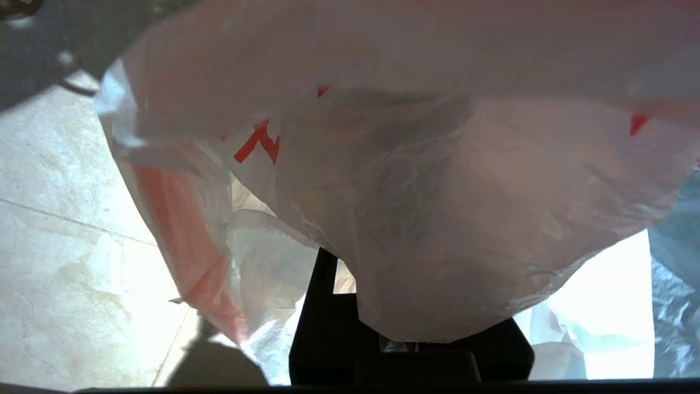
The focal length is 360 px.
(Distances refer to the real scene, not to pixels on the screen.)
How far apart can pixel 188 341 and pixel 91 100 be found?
305 mm

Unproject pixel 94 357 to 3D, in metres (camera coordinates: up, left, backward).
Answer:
(-0.190, 0.313, -0.430)

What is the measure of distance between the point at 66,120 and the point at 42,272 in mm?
172

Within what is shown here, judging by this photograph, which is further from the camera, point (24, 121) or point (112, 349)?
point (112, 349)

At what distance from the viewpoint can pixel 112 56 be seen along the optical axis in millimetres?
311

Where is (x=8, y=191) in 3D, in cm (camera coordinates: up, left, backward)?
(1.0, 32.3, -33.1)

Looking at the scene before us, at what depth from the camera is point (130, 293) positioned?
0.41 metres

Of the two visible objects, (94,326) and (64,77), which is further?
(94,326)

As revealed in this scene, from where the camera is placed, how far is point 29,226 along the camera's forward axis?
1.151 feet

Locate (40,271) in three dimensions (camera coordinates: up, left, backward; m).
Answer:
(-0.074, 0.329, -0.372)

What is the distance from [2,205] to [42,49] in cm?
15.7

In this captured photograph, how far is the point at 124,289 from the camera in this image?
40.3cm

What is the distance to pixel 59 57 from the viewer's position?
30.0 cm

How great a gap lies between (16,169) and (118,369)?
0.888 ft

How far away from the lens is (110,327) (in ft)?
1.37

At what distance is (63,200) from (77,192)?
0.62 inches

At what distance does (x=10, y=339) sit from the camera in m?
0.39

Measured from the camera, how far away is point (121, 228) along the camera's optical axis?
1.231ft

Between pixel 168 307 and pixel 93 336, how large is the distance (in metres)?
0.09

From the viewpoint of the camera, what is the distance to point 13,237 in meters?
0.35

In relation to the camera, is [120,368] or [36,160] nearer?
[36,160]
